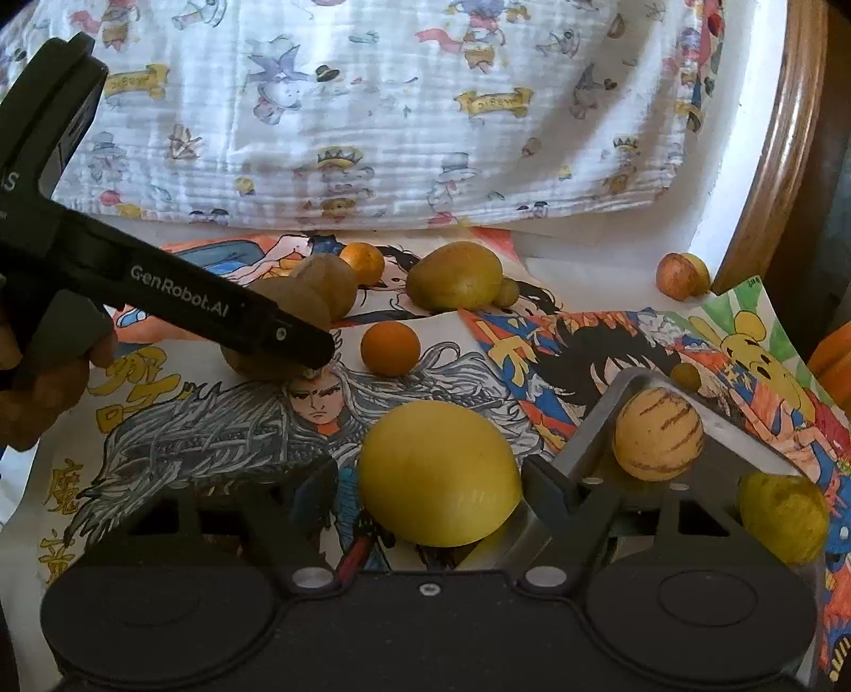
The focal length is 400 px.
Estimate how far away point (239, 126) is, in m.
0.239
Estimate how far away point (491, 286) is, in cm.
28.3
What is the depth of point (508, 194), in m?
0.363
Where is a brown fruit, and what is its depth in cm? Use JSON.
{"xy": [323, 272], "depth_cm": 23.9}
